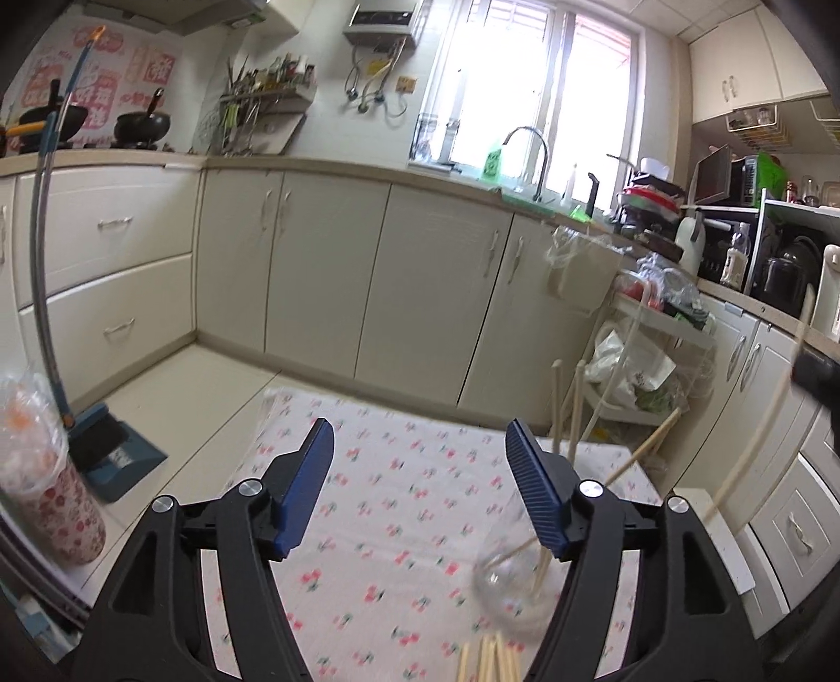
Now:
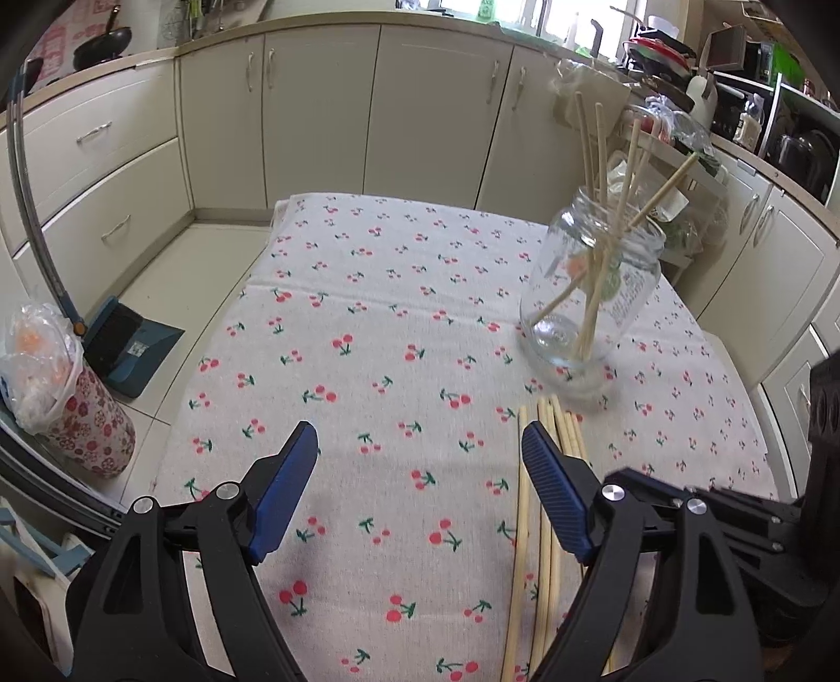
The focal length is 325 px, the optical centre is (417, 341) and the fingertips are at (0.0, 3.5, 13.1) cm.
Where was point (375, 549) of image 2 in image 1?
out of view
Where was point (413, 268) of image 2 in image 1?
[383, 504]
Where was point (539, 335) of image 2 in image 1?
[495, 574]
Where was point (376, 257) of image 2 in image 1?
[350, 487]
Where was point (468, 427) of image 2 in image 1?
[414, 659]
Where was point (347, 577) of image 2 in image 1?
out of view
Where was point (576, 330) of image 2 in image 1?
[533, 568]
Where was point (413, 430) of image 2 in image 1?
[365, 660]
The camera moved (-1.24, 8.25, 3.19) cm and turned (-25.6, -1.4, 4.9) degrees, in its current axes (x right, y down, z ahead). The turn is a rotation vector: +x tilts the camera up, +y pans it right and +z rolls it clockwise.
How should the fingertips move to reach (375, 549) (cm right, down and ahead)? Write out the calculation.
Same point in image 1: out of view, so can't triangulate
Depth ≈ 12.5 cm
Right of the camera ≈ -2.0 cm
Down from the camera ≈ 9.5 cm
From the fingertips = (right, down, depth) − fingertips = (-2.0, 9.5, 12.5) − (0.0, 3.5, 13.1) = (-2.0, 6.0, -0.6) cm
Between the fingers? no
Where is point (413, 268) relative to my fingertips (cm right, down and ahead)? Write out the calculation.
Same point in image 1: (383, 504)
Lens distortion: too large to triangulate
Depth ≈ 27.7 cm
Right of the camera = (x − centre x) × depth ÷ focal length = (413 − 417) × 27.7 ÷ 325 = -0.3 cm
Down from the camera = (y − centre y) × depth ÷ focal length = (268 − 341) × 27.7 ÷ 325 = -6.2 cm
From the fingertips = (right, down, depth) − fingertips = (-0.3, -6.2, 27.7) − (0.0, 3.5, 13.1) = (-0.3, -9.7, 14.6) cm
Between the fingers? no
